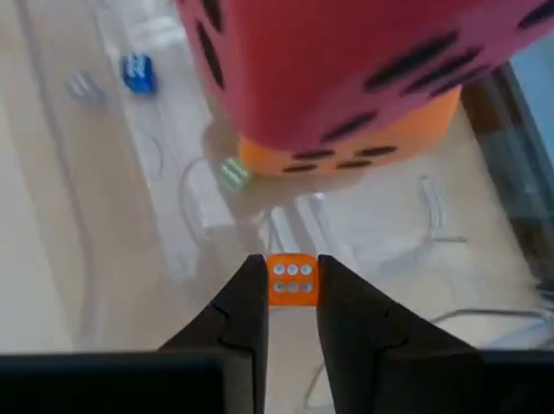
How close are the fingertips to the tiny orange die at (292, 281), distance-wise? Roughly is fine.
The gap is 0.01 m.

